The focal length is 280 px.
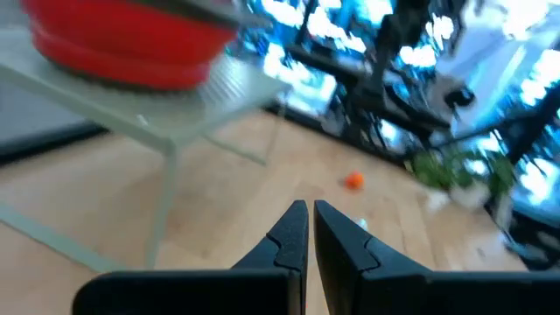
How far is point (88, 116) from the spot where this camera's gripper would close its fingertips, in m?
0.168

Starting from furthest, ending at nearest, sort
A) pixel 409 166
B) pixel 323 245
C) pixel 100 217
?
1. pixel 409 166
2. pixel 100 217
3. pixel 323 245

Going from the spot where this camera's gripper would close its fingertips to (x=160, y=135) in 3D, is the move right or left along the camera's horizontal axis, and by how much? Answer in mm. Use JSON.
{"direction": "left", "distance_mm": 87}

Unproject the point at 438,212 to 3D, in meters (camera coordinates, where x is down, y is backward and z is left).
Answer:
(0.105, -0.571, -0.318)

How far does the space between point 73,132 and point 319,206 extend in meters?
0.430

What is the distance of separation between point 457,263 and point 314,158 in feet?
1.026

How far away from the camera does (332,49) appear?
127.0 cm

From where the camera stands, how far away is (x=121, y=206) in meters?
0.320

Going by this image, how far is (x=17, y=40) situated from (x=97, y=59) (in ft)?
0.377

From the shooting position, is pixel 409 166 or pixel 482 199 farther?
pixel 409 166

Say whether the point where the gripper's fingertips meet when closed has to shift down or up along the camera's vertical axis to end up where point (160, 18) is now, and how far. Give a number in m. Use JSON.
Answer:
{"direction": "up", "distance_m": 0.108}

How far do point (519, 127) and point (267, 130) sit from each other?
22.94 inches

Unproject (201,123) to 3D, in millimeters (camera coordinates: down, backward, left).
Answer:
(-27, -212, 60)

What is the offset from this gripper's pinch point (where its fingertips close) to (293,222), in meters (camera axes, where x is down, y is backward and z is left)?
(-0.001, 0.026, 0.007)

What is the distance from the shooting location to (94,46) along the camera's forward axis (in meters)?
0.185

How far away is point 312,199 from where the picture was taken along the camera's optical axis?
1.530 ft

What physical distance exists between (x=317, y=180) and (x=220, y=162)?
0.180 meters

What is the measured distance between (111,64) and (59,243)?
0.587 ft

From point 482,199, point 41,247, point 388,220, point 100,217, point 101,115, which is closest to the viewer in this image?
point 101,115

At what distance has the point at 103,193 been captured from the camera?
32.8 centimetres

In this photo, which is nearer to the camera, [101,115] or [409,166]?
[101,115]

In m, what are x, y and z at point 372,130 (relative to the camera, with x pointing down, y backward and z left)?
(-0.081, -0.774, -0.246)

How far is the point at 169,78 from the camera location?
21.6 centimetres

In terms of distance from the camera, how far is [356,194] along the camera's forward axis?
20.77 inches

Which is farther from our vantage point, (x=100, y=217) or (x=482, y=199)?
(x=482, y=199)

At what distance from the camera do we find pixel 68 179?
0.330 metres

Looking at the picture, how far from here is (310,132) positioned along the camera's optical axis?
75.1 cm
